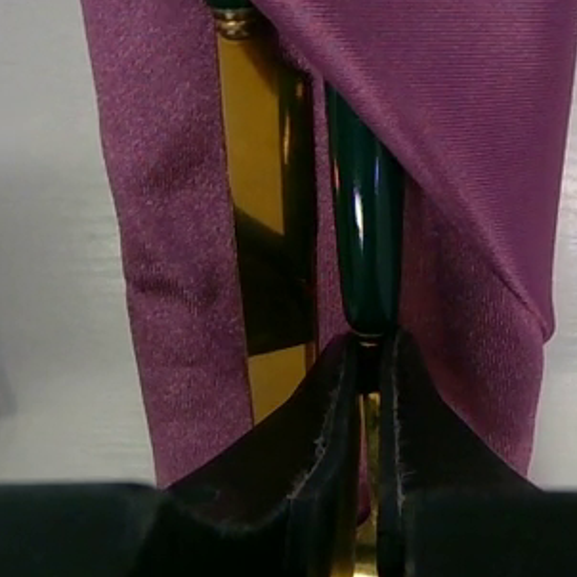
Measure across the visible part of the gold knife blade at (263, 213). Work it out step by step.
Actual size ≈ 1.5 cm
Edge pixels: (235, 216), (316, 208)
Size in the image = sqrt((316 - 235)^2 + (216 - 208)^2) = 81 px
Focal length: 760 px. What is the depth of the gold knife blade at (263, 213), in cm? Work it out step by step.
Depth = focal length * actual size / size in the image = 760 * 1.5 / 81 = 14.1 cm
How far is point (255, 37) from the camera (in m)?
0.13
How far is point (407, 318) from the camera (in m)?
0.14
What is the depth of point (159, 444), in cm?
16.8
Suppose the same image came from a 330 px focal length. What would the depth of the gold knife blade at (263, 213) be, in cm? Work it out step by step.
Depth = focal length * actual size / size in the image = 330 * 1.5 / 81 = 6.1 cm
